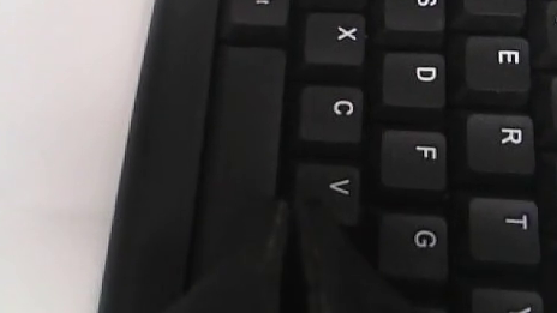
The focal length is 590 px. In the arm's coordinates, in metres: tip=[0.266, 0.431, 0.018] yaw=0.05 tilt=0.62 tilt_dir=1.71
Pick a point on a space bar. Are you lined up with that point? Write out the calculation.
Space bar: at (243, 155)
Going straight down, the gripper lands at: (292, 272)
Gap right in the image ≈ -0.012 m
Gap up in the image ≈ 0.026 m
Image right, in the arm's axes = (cos(yaw), sin(yaw)) = (cos(0.05), sin(0.05)) = (0.999, 0.050)
Image up, in the arm's axes = (-sin(yaw), cos(yaw)) = (-0.050, 0.999)
Move = gap right · image right + gap up · image up = -0.012 · (0.999, 0.050) + 0.026 · (-0.050, 0.999) = (-0.013, 0.025) m
Target = tip + move = (0.266, 0.431) + (-0.013, 0.025) = (0.253, 0.456) m
Length of the move = √((-0.013)² + 0.025²) = 0.028 m
Lined up (within 0.02 m)? 0.028 ≥ 0.02, so no
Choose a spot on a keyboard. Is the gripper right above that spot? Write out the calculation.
Keyboard: at (429, 72)
Going straight down, the gripper lands at: (292, 272)
Gap right in the image ≈ 0.032 m
Gap up in the image ≈ 0.045 m
Image right, in the arm's axes = (cos(yaw), sin(yaw)) = (cos(0.05), sin(0.05)) = (0.999, 0.050)
Image up, in the arm's axes = (-sin(yaw), cos(yaw)) = (-0.050, 0.999)
Move = gap right · image right + gap up · image up = 0.032 · (0.999, 0.050) + 0.045 · (-0.050, 0.999) = (0.030, 0.047) m
Target = tip + move = (0.266, 0.431) + (0.030, 0.047) = (0.296, 0.478) m
Length of the move = √(0.030² + 0.047²) = 0.056 m
Lined up (within 0.02 m)? 0.056 ≥ 0.02, so no
